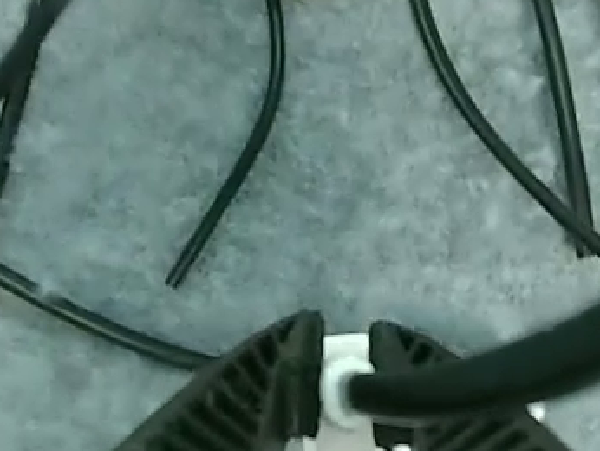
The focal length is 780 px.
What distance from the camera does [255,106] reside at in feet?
0.66

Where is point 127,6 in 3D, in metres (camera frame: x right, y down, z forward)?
(-0.045, -0.058, 0.213)

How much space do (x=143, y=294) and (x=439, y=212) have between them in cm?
7.8

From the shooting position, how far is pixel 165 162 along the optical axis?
207 mm

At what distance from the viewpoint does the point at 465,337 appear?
0.18m

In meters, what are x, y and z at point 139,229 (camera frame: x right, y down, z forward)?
(-0.041, 0.001, 0.208)

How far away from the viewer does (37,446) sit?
213 millimetres

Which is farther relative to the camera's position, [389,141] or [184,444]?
[389,141]

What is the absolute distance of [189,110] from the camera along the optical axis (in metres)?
0.21

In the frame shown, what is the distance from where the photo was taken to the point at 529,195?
0.17 meters

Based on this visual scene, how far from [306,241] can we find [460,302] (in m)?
0.04

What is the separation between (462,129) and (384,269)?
39 mm

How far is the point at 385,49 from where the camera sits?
191 millimetres

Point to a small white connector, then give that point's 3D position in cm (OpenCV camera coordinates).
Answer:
[356,443], at (0.9, 3.4, 12.5)

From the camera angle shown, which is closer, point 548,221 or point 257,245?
point 548,221

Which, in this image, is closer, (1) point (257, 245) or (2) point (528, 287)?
(2) point (528, 287)

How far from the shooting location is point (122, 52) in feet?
0.70
